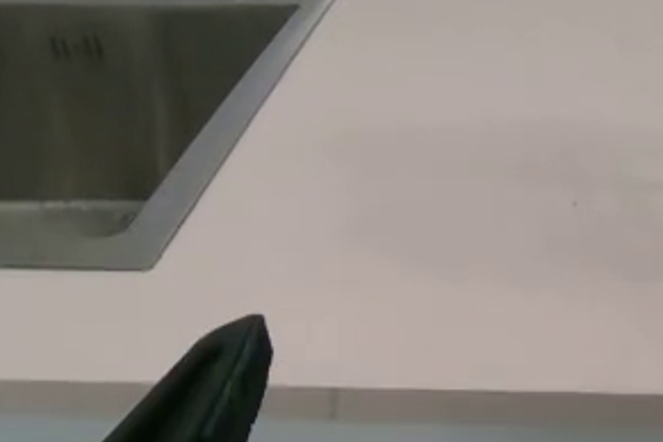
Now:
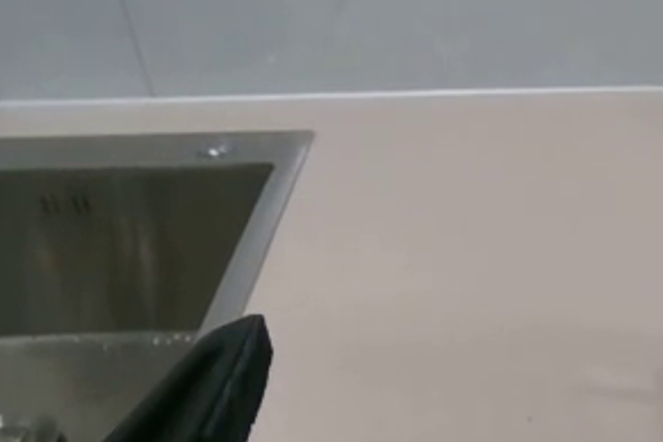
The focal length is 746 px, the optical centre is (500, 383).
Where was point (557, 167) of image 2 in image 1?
[604, 15]
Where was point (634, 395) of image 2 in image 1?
out of view
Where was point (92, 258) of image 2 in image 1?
[102, 110]
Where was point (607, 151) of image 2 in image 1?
[658, 4]
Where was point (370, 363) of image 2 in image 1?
[394, 155]
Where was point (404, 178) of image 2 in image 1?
[438, 20]
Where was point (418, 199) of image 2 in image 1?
[452, 35]
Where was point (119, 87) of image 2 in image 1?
out of view
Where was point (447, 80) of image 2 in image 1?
out of view
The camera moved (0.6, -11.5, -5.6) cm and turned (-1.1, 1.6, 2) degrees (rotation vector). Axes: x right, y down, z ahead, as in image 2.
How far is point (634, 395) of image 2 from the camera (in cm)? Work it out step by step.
Same point in image 1: out of view, so can't triangulate
Estimated depth ≈ 42.8 cm
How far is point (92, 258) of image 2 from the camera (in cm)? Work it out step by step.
Same point in image 1: (102, 110)
Lens distortion: small
With the camera's turn undone = (102, 110) rotated by (1.1, -1.6, -2) degrees = (62, 104)
Parallax in y = 104 − 258 = -154 px
Pixels from centre = 104 − 383 = -279 px
Depth = (focal length × move down − pixels from centre × move ahead) ÷ parallax = (746 × (-11.5) − (-279) × (-5.6)) ÷ (-154) = (-8579 − 1562.4) ÷ (-154) = -10141.4 ÷ (-154) = 65.9 cm
